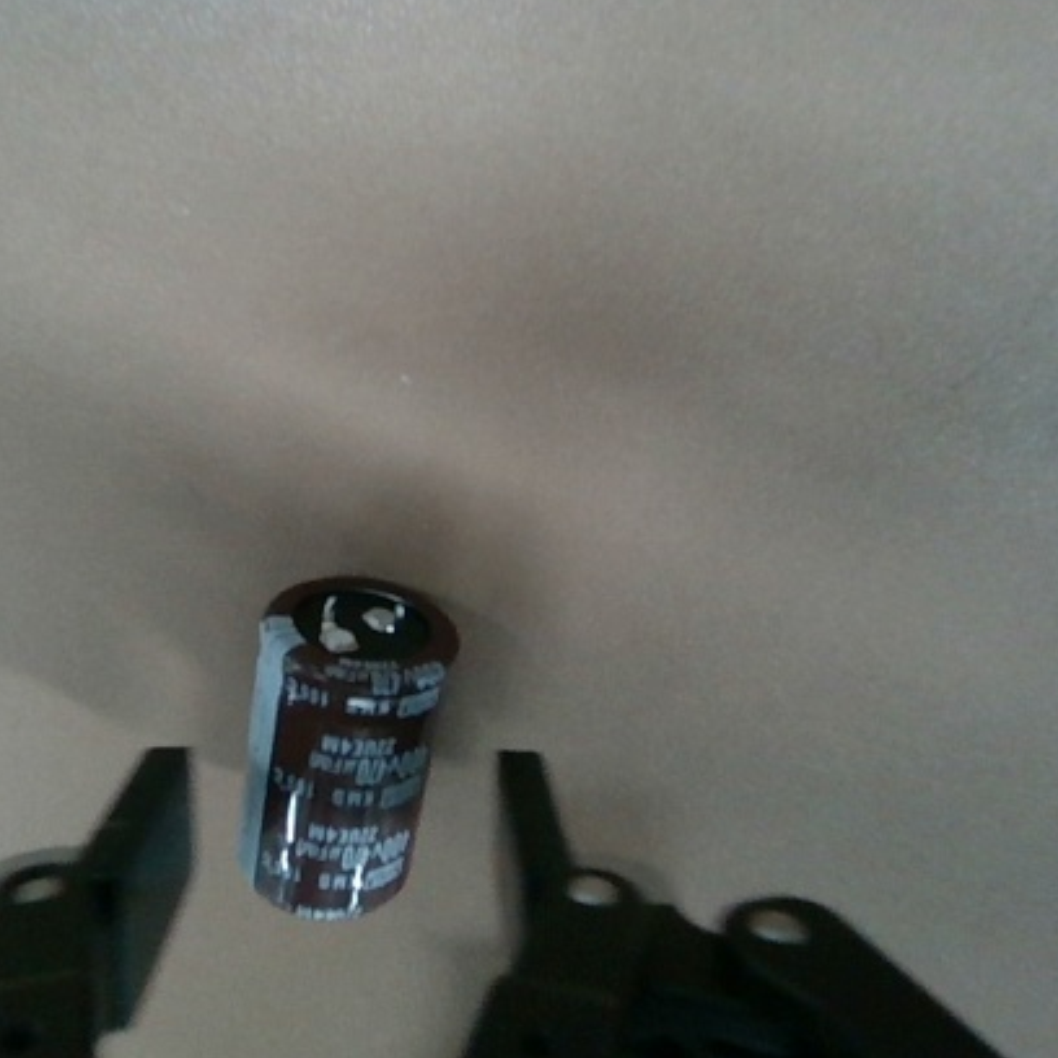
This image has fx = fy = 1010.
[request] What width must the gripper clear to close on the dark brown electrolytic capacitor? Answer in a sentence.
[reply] It's about 1.1 in across.
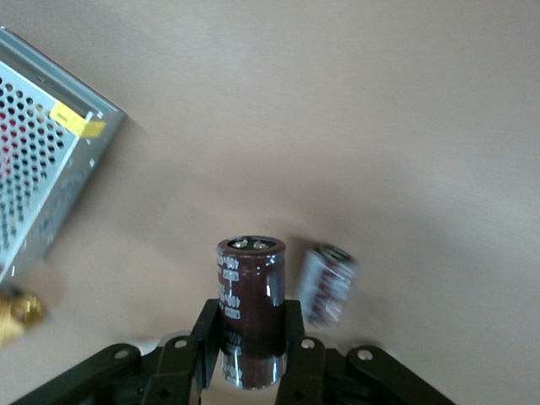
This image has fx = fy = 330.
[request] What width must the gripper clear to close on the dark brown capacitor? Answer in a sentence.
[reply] It's about 1.1 in across.
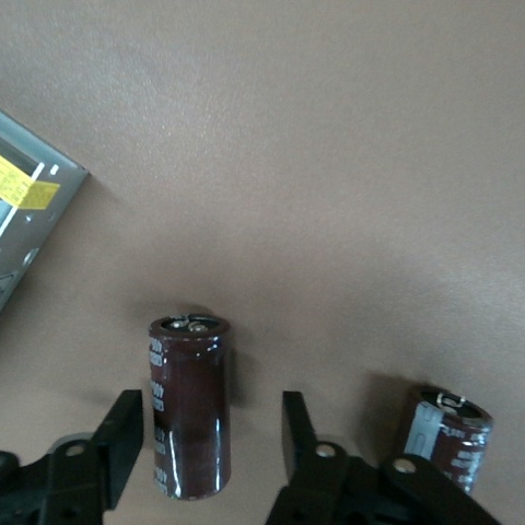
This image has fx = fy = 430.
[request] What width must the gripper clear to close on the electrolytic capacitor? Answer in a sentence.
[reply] It's about 1.1 in across.
